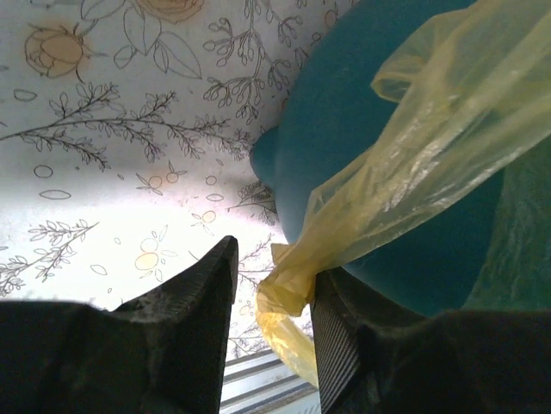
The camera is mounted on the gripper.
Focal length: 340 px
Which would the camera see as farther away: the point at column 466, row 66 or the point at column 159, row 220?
the point at column 159, row 220
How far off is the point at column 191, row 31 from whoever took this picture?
approx. 0.152 m
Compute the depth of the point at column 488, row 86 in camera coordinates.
approx. 0.075 m
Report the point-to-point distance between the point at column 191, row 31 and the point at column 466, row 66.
approx. 0.122 m
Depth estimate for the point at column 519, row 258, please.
approx. 0.084 m
